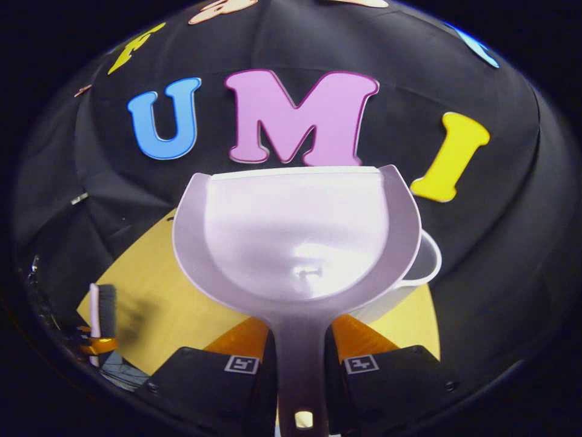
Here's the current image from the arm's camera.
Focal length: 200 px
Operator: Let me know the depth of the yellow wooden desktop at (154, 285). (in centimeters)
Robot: 39
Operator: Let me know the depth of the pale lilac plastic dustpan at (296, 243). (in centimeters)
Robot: 17
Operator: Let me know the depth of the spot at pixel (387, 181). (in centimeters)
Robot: 17
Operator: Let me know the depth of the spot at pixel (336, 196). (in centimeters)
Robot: 18
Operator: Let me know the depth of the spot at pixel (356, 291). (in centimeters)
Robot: 14
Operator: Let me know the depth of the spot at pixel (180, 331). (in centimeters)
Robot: 30
